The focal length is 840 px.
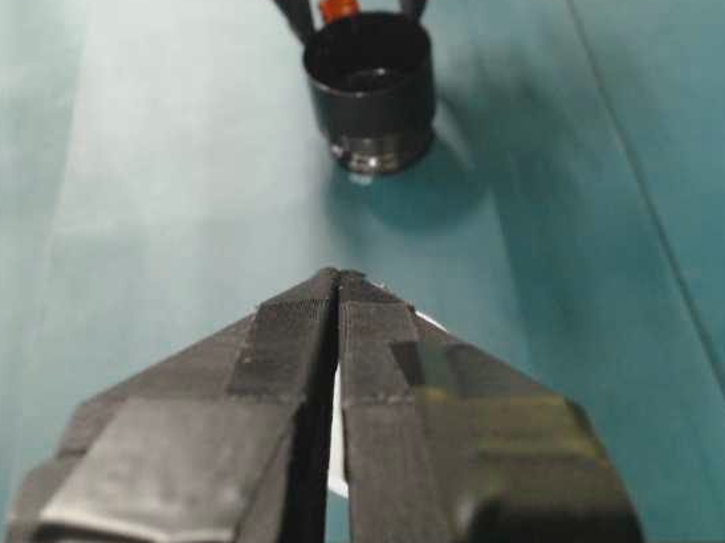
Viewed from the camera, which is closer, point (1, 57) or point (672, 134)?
point (672, 134)

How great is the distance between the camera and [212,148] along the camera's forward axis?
519mm

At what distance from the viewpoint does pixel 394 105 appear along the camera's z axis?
16.92 inches

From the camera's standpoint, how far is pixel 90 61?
1.949ft

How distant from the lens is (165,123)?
540mm

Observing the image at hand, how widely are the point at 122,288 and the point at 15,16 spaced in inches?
12.24

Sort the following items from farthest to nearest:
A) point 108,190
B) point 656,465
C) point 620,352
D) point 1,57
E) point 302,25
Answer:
point 1,57 → point 108,190 → point 302,25 → point 620,352 → point 656,465

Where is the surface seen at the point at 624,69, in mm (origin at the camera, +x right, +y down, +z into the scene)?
(162, -126, 512)

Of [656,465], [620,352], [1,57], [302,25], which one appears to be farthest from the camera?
[1,57]

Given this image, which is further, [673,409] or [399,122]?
[399,122]

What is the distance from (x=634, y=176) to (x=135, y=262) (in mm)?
282

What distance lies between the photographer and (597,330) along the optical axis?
400mm

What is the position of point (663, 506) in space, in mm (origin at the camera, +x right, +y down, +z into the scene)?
(127, 99, 342)

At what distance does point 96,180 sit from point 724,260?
1.200 ft

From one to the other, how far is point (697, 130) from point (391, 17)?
186mm

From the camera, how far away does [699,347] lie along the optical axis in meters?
0.387

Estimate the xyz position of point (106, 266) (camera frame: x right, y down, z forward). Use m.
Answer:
(-0.144, -0.003, 0.471)

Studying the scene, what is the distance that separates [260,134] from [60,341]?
175 millimetres

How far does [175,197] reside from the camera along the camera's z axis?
0.497 metres

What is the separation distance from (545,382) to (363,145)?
16.2 centimetres

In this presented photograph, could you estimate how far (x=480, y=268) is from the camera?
433 millimetres

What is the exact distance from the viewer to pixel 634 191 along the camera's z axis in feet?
1.478

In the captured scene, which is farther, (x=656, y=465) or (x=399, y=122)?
(x=399, y=122)
